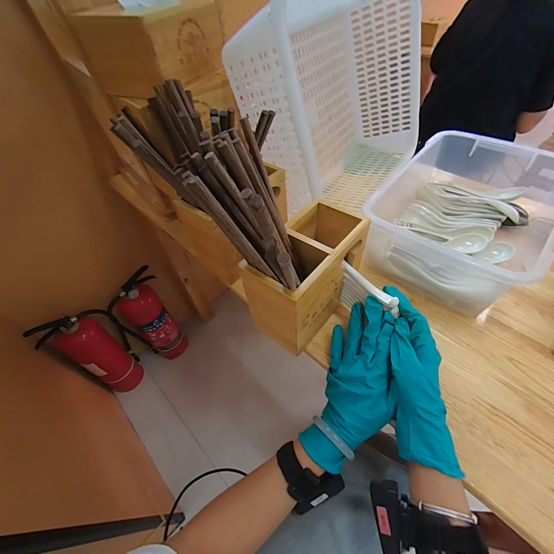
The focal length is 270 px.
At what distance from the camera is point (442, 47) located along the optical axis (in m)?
1.136

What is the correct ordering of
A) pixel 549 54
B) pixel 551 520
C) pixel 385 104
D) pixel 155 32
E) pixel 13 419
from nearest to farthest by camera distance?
1. pixel 551 520
2. pixel 155 32
3. pixel 13 419
4. pixel 385 104
5. pixel 549 54

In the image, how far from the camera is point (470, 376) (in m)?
0.361

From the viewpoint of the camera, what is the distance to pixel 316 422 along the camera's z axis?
0.351 meters

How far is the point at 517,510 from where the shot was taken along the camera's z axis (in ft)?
0.886

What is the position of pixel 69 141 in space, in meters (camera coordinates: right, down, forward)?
(-0.493, -0.320, 0.663)

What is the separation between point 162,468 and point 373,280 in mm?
992

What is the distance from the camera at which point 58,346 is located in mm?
810

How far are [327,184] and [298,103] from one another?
0.344 m

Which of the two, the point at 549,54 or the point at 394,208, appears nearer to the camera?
the point at 394,208

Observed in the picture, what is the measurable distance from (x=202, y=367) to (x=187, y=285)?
0.370 meters

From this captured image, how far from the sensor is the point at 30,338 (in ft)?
2.464

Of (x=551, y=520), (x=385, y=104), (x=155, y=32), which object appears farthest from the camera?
(x=385, y=104)

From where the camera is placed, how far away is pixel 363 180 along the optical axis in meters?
0.668

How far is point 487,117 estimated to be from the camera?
100.5 cm

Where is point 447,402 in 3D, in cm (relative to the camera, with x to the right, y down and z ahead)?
(22.2, 16.4, 34.6)

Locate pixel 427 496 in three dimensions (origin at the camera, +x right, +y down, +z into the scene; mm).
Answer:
(150, 219, 260)

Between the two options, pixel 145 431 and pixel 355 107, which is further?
pixel 145 431

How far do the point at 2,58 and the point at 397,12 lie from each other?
0.767 m

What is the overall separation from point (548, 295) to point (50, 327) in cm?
114.2

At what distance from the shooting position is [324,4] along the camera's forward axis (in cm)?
49.5

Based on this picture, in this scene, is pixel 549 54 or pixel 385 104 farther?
pixel 549 54

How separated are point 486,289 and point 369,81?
580 mm
